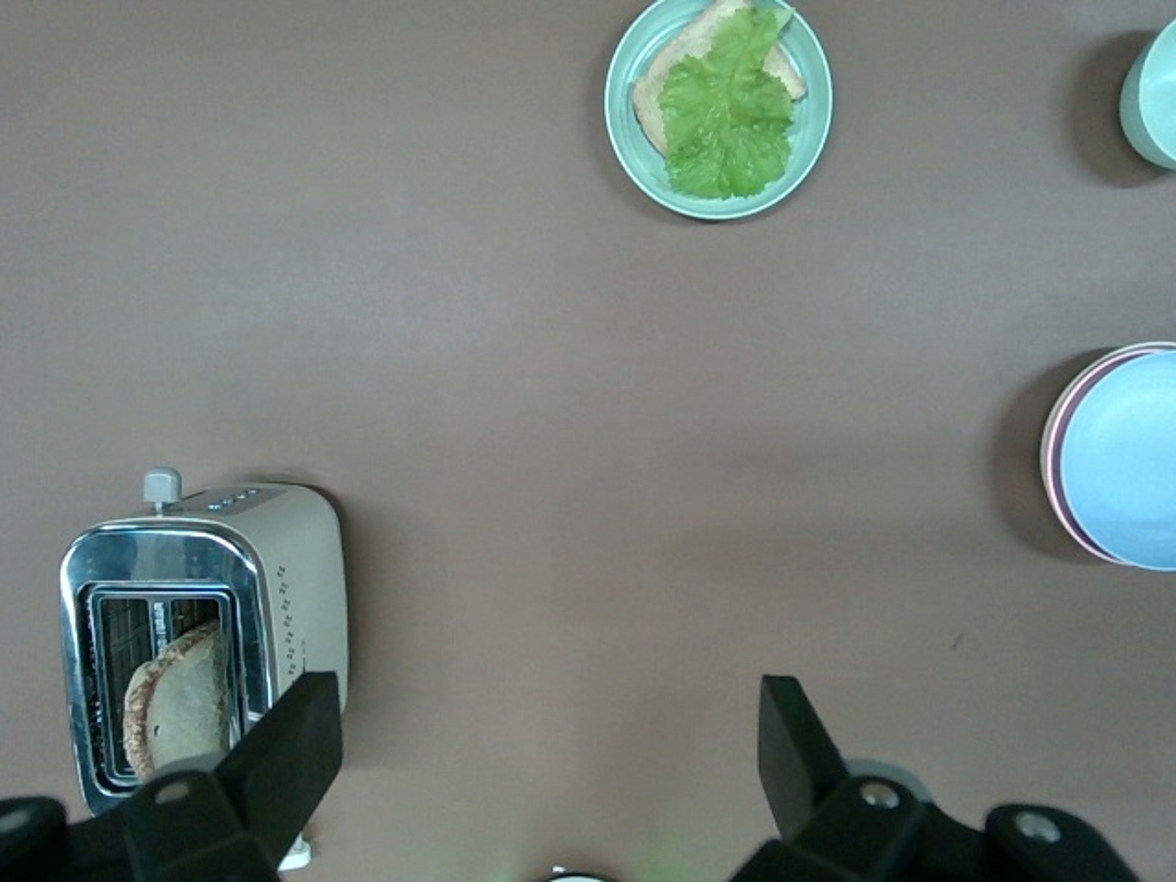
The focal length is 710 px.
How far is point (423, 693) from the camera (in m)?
0.708
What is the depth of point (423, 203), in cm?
64.8
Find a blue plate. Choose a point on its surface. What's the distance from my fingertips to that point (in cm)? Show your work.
Where the fingertips would meet: pixel (549, 718), depth ≈ 16.4 cm
Blue plate: pixel (1136, 462), depth ≈ 66.2 cm
Ahead = object depth - fingertip depth = 66.2 - 16.4 = 49.8 cm
Right of the fingertips ≈ 51.9 cm
Down from the fingertips ≈ -5.0 cm
Total distance = √(ahead² + right² + down²) = √(49.8² + 51.9² + (-5.0)²) = 72.1 cm
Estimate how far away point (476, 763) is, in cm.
71.8
